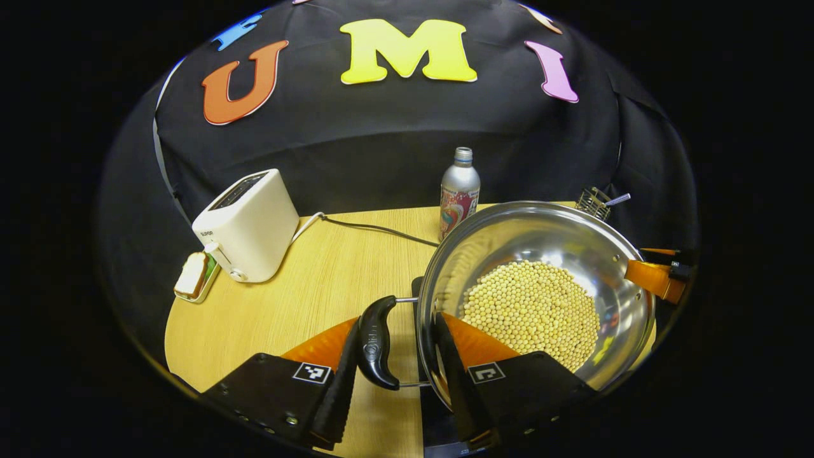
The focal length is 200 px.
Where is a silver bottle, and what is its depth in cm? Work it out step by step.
Pixel: (459, 190)
Edge pixels: (441, 192), (479, 194)
Apparent size = sqrt((479 - 441)**2 + (194 - 192)**2) = 38 px
Actual size ~ 5.6 cm
Distance = focal length * actual size / apparent size = 200 * 5.6 / 38 = 29.5 cm
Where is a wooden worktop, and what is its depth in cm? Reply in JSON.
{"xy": [331, 280], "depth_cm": 30.6}
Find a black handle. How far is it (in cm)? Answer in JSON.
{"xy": [376, 341], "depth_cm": 10.2}
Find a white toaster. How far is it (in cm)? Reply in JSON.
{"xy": [247, 222], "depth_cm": 24.4}
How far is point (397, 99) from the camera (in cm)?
39.3
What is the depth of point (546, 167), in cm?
48.8
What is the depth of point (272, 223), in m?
0.316
